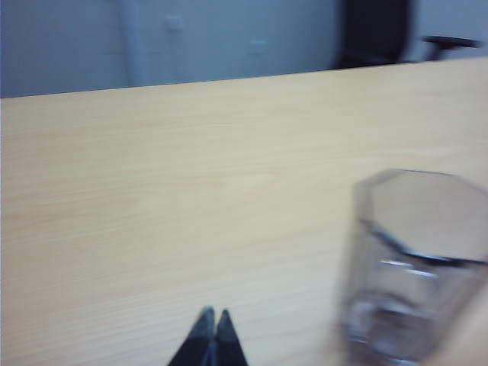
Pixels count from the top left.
What's the distance to the mug at <415, 264> from the camera position in millimeters? Roughly is fine.
About 157 millimeters from the camera.
You're trying to reach the mug at <415, 264>. Move left or right?
Right for the mug at <415, 264>.
